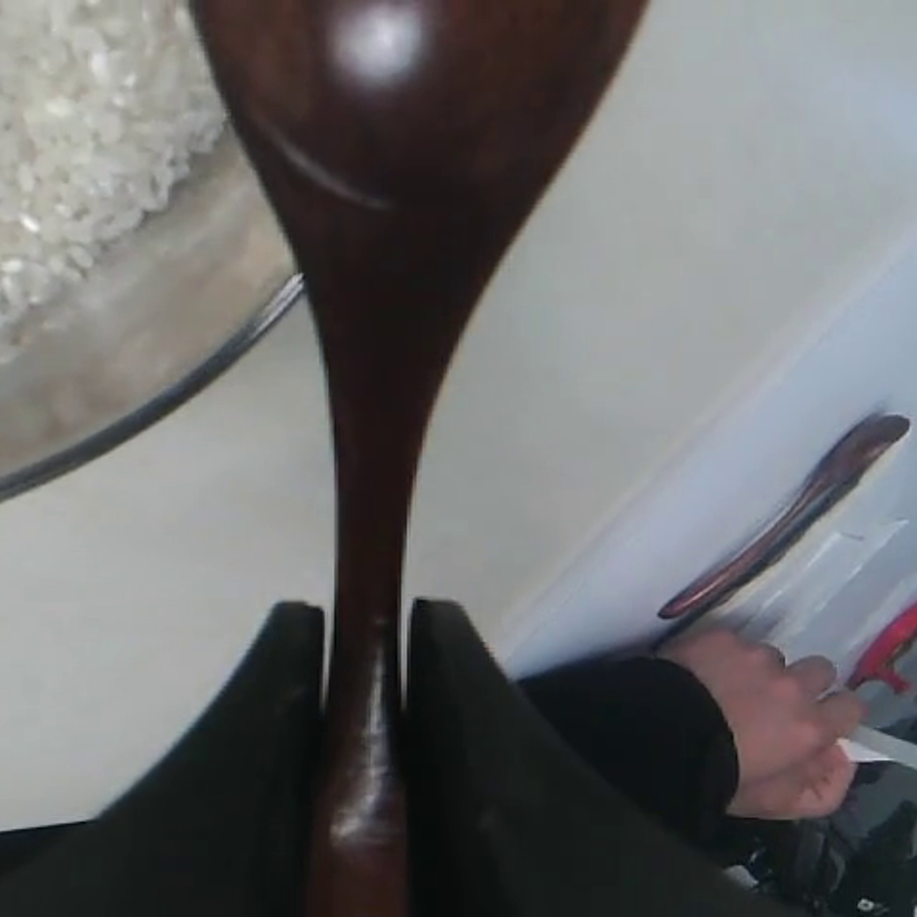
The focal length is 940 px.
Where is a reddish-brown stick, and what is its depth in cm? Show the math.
Pixel: (788, 516)
Edges: (683, 620), (897, 415)
Size in the image = √((897 - 683)² + (620 - 415)²) = 296 px
True size ≈ 17.1 cm
Depth = focal length · true size / size in the image = 940 · 17.1 / 296 = 54.3 cm
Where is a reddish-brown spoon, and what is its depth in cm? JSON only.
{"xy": [396, 230], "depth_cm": 7.9}
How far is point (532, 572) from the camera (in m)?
0.432
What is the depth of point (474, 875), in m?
0.069
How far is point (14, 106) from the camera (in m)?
0.124
